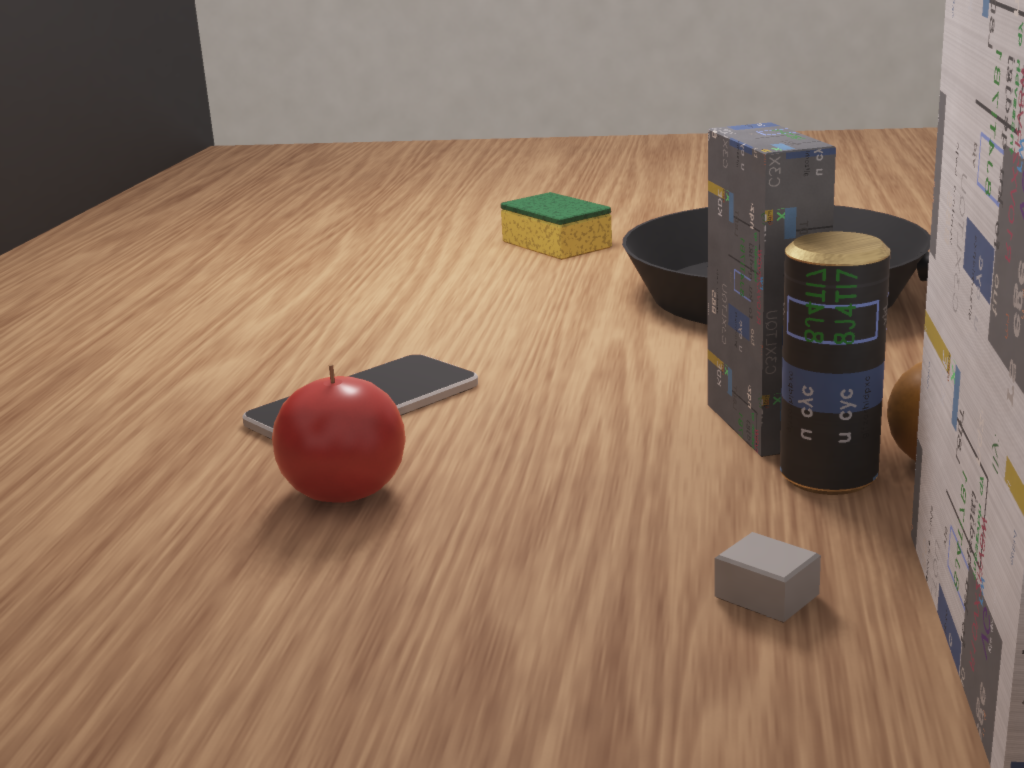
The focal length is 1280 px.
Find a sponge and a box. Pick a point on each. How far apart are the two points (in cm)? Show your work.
Sponge: pixel (556, 225), depth: about 114.7 cm
Box: pixel (747, 264), depth: about 72.2 cm
Gap in the image plane: about 11.9 cm
Depth gap = 114.7 - 72.2 = 42.5 cm
Total distance = sqrt(gap in the image plane^2 + depth gap^2) = sqrt(11.9^2 + 42.5^2) = 44.1 cm
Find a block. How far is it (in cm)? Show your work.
Location: (767, 576)
Opposite edges: (715, 559), (818, 593)
Apparent span = sqrt((818 - 715)^2 + (593 - 559)^2) = 108 px
Actual span: about 5.0 cm
Depth = focal length * actual span / apparent span = 1280 * 5.0 / 108 = 59.3 cm
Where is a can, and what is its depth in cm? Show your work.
Location: (833, 360)
Opposite edges: (826, 494), (838, 232)
Apparent span = sqrt((838 - 826)^2 + (494 - 232)^2) = 262 px
Actual span: about 13.9 cm
Depth = focal length * actual span / apparent span = 1280 * 13.9 / 262 = 67.9 cm
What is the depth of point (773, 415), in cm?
73.3
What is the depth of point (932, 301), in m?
0.58
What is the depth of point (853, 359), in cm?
66.0
